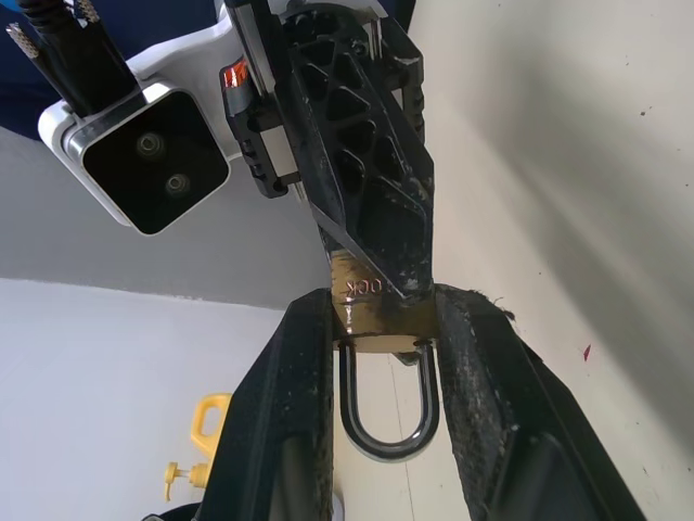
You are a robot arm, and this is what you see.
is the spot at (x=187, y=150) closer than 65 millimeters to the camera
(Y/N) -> N
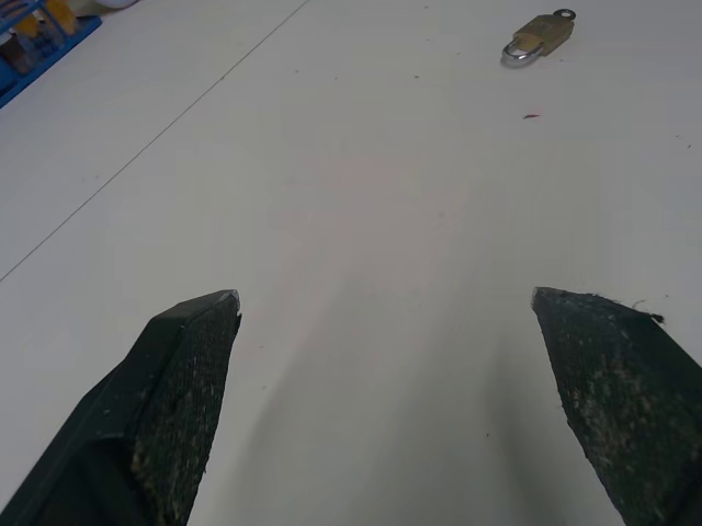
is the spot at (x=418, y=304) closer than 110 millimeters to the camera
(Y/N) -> N
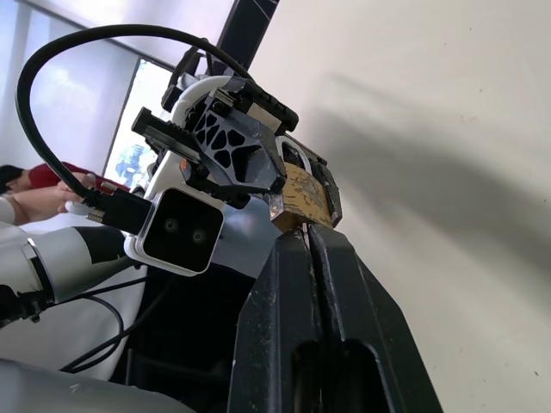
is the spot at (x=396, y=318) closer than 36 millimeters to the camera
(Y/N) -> N
